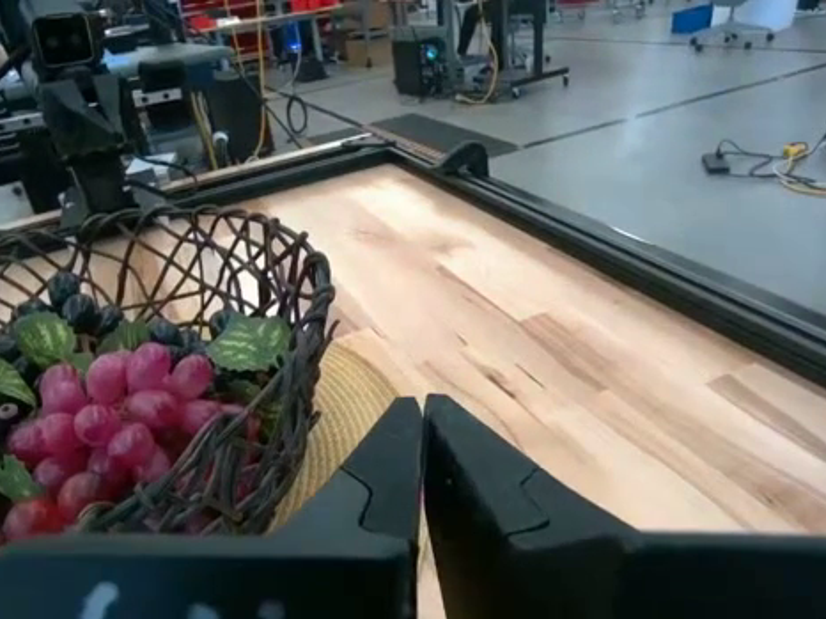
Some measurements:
**Question:** side-to-side offset of the large green leaf at (45, 336) from fingertips
a. left 179 mm b. right 179 mm
**Answer:** a

